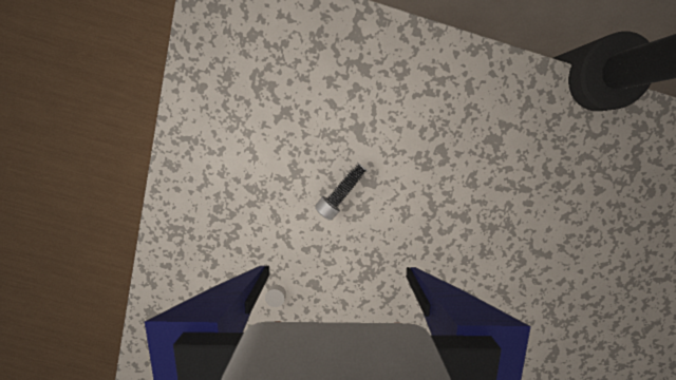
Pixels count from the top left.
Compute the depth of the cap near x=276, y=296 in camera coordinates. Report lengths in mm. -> 374
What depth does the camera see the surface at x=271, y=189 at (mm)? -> 360
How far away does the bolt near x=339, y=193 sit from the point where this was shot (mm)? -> 337
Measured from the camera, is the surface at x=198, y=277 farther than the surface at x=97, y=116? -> No.
